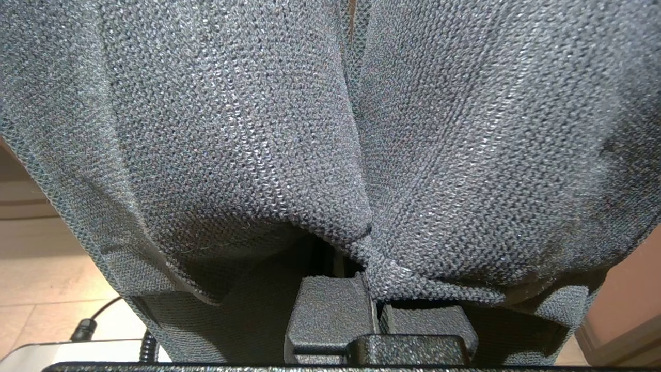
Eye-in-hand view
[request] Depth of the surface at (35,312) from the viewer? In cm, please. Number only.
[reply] 73.8
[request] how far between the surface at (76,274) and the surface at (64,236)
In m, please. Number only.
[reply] 0.140
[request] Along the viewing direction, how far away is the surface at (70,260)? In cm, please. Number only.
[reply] 82.3
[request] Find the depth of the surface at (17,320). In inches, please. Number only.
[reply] 28.7
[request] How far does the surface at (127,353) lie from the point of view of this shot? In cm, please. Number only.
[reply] 44.6
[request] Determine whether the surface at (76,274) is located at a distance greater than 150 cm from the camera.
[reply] no
